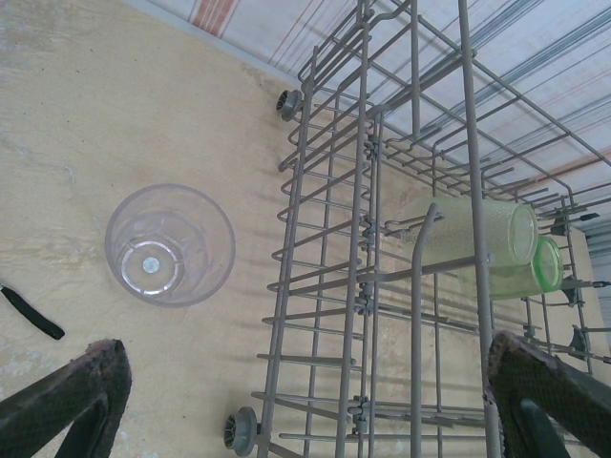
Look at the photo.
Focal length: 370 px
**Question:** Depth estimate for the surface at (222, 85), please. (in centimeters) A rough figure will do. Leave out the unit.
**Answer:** 41

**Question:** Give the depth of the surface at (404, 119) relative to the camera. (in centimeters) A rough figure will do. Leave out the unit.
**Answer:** 55

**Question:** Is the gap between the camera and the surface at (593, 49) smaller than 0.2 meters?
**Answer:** No.

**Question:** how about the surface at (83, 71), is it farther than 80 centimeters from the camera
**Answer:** No.

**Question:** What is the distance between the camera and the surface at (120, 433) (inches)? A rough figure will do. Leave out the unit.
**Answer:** 11

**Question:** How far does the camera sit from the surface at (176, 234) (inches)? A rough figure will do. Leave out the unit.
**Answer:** 13

